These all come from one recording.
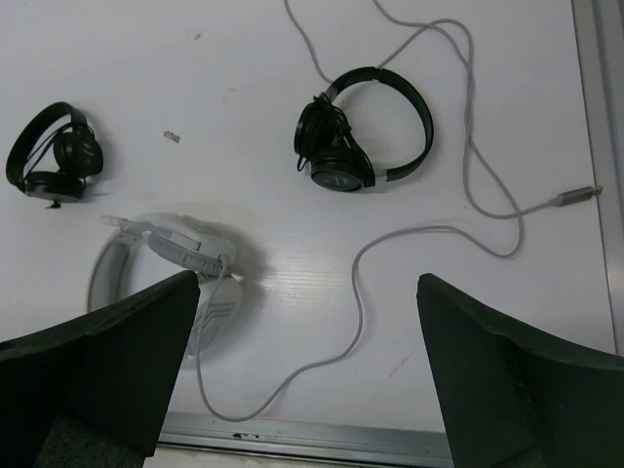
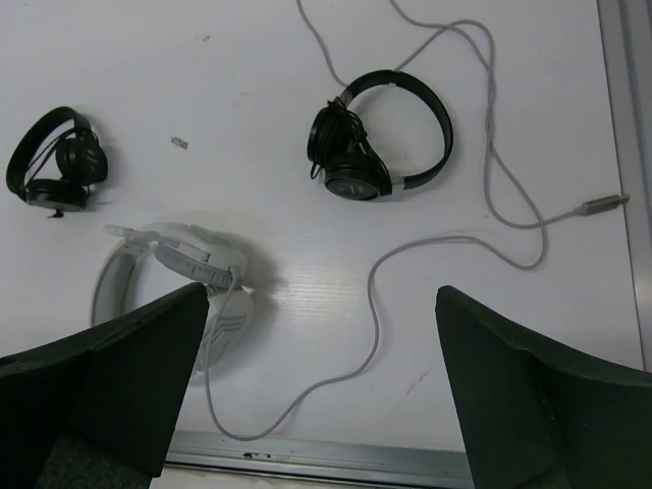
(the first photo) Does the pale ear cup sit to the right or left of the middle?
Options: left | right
left

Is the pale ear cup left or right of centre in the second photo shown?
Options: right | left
left

